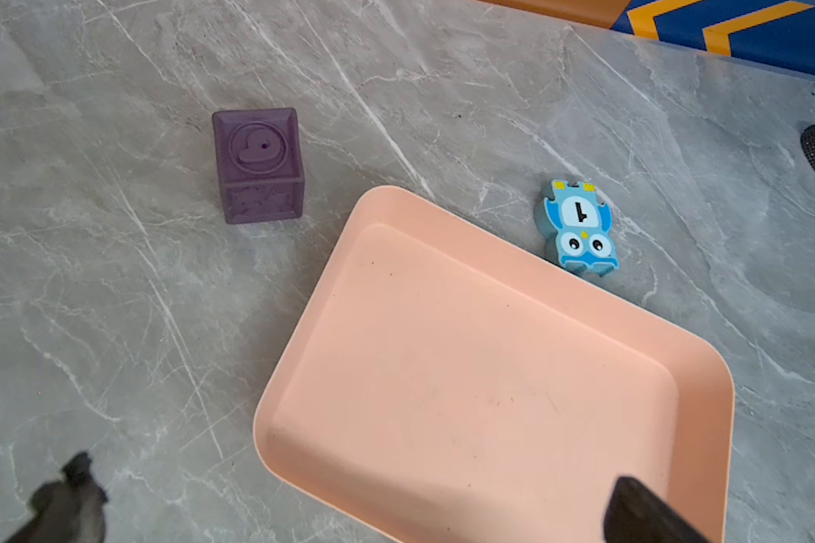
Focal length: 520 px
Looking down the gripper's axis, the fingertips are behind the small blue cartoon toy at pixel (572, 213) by 11.3 inches.
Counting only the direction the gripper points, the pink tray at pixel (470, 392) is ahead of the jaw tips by 7.6 inches.
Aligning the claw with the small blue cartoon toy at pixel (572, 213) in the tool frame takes 6.4 inches to the right and 3.5 inches down.
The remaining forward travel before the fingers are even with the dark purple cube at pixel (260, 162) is 9.9 inches.
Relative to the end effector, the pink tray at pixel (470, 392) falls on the right.
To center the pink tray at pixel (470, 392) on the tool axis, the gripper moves 2.9 inches to the right and 6.5 inches down.
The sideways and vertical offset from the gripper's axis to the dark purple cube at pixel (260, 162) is 2.5 inches to the left and 1.4 inches down.
